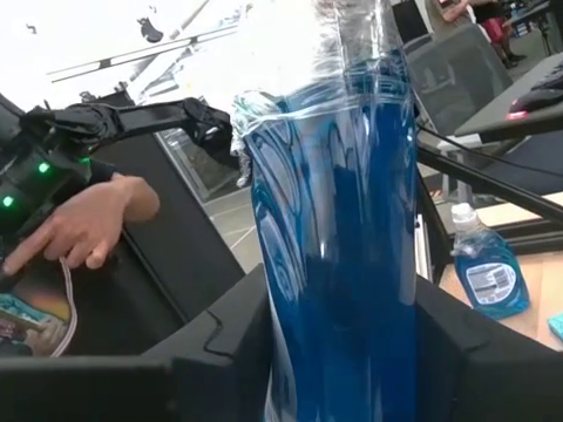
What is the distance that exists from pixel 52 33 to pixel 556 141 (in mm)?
3954

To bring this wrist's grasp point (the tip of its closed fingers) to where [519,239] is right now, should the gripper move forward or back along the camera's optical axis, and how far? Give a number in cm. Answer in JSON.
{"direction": "forward", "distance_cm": 48.1}

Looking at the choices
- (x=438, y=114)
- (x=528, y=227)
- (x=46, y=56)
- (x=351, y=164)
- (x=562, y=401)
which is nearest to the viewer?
(x=562, y=401)

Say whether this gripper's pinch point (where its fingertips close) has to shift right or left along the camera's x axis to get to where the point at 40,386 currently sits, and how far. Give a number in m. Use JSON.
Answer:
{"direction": "left", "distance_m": 0.036}

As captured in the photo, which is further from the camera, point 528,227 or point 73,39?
point 73,39

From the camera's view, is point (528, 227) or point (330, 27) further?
point (528, 227)

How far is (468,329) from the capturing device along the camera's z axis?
66mm

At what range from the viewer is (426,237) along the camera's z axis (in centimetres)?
63.5

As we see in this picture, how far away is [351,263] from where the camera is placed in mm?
71

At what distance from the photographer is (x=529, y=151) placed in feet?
4.388

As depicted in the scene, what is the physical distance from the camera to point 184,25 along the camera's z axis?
4101 millimetres

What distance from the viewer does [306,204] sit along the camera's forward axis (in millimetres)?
71

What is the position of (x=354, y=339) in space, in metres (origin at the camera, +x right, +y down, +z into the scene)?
(0.014, 0.025, 0.073)

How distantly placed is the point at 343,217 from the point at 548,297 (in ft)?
1.786

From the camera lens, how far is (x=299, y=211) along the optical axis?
7.1 centimetres

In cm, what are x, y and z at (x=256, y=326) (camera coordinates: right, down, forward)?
(-0.5, 2.2, 7.1)

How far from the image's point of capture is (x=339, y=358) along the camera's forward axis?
0.073m

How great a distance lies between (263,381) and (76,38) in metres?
4.337

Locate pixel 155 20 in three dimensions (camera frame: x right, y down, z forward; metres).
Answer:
(-1.323, -2.006, 4.020)

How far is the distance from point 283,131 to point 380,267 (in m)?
0.032

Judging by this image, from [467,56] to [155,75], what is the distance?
3.291 meters

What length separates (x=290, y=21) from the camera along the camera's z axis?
0.254 ft

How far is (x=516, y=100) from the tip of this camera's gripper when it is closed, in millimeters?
1123

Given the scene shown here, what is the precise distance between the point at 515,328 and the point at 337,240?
0.510m

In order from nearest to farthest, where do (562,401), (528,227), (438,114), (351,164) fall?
1. (562,401)
2. (351,164)
3. (528,227)
4. (438,114)

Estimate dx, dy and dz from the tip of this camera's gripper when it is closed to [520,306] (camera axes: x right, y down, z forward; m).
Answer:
(0.298, 0.106, 0.373)

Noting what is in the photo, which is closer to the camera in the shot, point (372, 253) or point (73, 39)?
point (372, 253)
